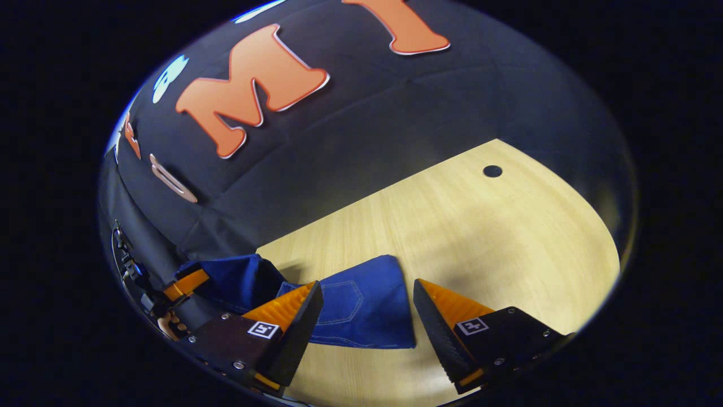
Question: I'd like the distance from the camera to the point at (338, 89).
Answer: 31.9 cm or so.

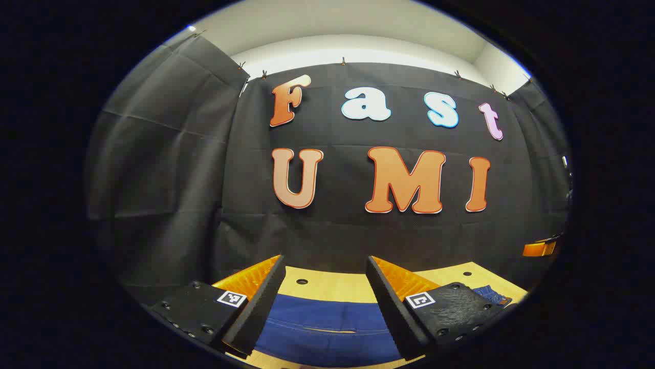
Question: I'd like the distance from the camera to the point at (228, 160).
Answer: 57.8 cm or so.

